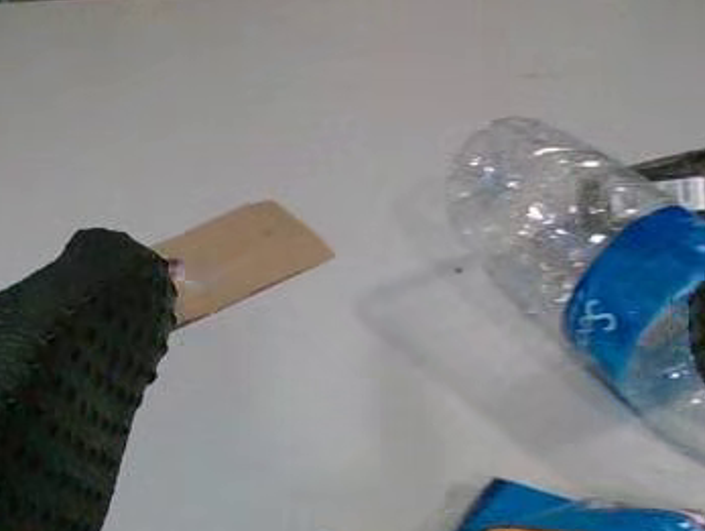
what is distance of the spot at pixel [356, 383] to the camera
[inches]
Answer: 9.8 in
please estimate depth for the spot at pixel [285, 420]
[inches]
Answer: 9.5 in
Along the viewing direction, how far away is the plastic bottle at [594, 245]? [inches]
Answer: 8.5 in
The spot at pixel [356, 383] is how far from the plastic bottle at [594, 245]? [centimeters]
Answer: 8.2 cm
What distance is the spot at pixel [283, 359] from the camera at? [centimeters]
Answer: 26.3 cm
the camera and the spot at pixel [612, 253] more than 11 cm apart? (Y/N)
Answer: Y
